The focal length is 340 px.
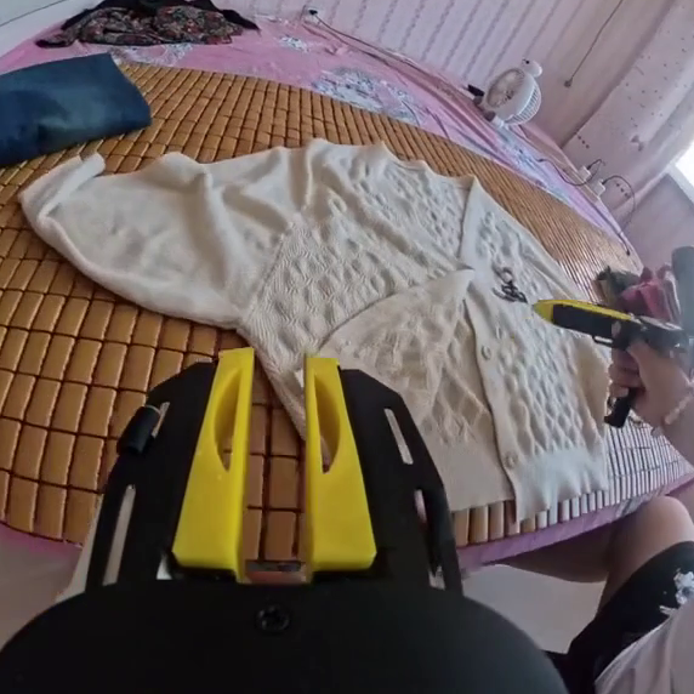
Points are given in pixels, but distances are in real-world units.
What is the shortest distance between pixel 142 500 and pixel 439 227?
61.7 cm

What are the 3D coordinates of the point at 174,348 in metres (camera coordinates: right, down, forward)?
(-0.163, 0.001, 0.296)

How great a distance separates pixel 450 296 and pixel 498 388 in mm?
140

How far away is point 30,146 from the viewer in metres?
0.31

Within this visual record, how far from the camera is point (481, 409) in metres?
0.40

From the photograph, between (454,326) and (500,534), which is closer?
(500,534)

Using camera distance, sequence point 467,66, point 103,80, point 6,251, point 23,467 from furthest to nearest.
point 467,66, point 103,80, point 6,251, point 23,467

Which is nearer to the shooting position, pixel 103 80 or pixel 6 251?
pixel 6 251

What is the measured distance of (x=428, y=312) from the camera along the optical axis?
44.1cm

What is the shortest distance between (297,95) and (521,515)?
94.1 cm

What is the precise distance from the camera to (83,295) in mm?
280

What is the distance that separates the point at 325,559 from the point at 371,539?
1.1cm

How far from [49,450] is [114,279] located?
0.18 metres

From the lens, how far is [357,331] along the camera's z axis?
0.38 meters

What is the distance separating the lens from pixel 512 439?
0.39 m

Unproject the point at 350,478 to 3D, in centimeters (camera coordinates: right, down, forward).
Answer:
(0.1, 3.1, 7.7)

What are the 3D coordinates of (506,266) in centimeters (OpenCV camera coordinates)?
(30.6, -15.0, 61.3)

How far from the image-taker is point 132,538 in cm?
5.4

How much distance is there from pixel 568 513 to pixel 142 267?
62.3cm

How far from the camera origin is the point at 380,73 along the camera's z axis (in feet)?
3.65

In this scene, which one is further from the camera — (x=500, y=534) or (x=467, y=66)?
(x=467, y=66)

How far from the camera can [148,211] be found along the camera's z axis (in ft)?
1.16

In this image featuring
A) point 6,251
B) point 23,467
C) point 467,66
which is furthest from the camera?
point 467,66
